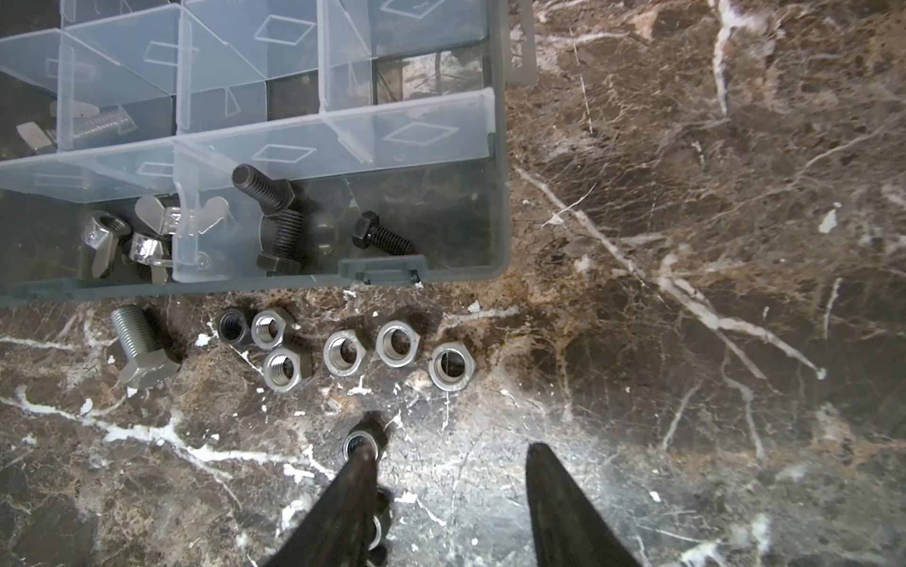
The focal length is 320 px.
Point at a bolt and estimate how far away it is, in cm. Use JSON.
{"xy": [149, 367], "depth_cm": 18.9}
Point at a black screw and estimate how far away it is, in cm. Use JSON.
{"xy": [269, 192], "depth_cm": 17.6}
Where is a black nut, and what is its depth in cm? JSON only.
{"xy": [234, 322], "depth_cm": 19.6}
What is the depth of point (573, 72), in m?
0.176
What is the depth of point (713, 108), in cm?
16.3
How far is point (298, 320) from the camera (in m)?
0.196
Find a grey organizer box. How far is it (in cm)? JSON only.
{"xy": [209, 73], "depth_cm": 16.3}
